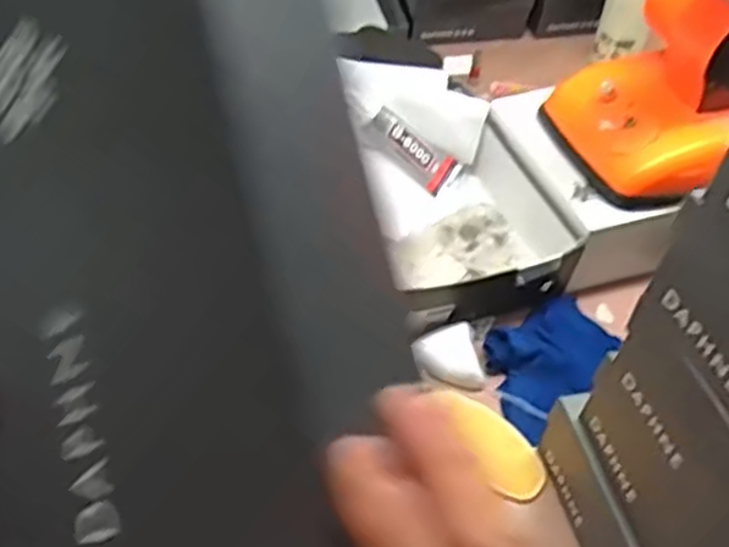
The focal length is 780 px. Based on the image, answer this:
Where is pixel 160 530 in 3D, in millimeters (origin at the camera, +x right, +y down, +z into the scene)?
(-112, 141, 419)

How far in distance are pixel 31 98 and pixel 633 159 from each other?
2.399ft

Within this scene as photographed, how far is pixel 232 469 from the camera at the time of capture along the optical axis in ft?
1.432

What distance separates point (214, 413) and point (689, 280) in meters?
0.305

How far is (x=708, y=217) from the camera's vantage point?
486 millimetres

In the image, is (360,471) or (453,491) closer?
(360,471)

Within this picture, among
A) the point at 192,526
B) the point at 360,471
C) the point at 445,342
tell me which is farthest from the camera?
the point at 445,342

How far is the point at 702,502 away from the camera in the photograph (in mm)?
638

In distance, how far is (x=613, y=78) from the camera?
89.0cm

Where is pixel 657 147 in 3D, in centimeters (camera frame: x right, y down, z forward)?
(28.8, -12.8, 85.6)

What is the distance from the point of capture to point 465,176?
1041 mm

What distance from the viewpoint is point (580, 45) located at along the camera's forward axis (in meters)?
1.230

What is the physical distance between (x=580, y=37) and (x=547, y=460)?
27.82 inches

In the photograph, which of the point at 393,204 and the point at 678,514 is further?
the point at 393,204

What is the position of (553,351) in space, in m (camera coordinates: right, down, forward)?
(0.185, 0.078, 0.843)

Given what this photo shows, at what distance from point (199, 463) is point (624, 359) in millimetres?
337

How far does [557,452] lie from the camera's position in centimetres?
77.2

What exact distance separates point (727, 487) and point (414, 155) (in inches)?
20.27

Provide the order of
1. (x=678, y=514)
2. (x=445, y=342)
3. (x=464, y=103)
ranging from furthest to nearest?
1. (x=464, y=103)
2. (x=445, y=342)
3. (x=678, y=514)

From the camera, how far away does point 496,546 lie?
8.77 inches

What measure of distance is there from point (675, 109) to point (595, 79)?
0.093 meters

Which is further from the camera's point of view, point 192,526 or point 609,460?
point 609,460

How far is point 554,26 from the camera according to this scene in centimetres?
122.8
